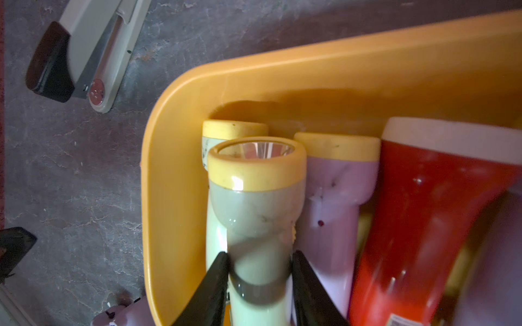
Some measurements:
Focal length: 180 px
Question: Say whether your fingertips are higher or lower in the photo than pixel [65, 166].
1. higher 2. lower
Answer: 2

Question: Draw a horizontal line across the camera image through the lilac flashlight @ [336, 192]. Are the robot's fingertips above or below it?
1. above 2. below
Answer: 2

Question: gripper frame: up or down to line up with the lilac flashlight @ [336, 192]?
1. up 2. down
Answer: 1

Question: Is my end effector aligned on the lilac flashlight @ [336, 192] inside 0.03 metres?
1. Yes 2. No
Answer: 2

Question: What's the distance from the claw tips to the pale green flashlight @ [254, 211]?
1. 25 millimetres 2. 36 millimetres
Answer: 2

